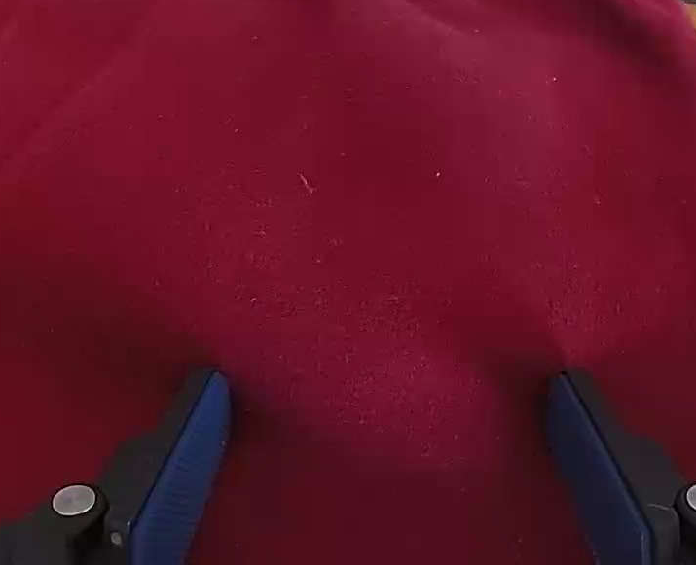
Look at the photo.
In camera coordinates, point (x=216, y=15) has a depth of 16.4cm.
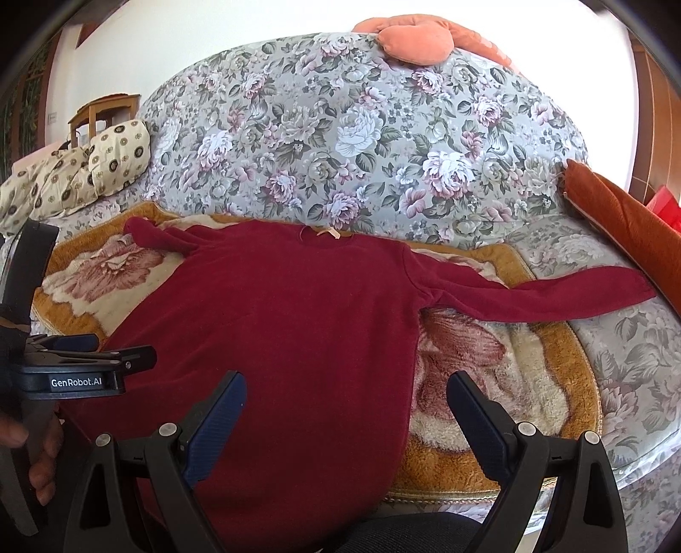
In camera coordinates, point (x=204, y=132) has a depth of 56.2cm.
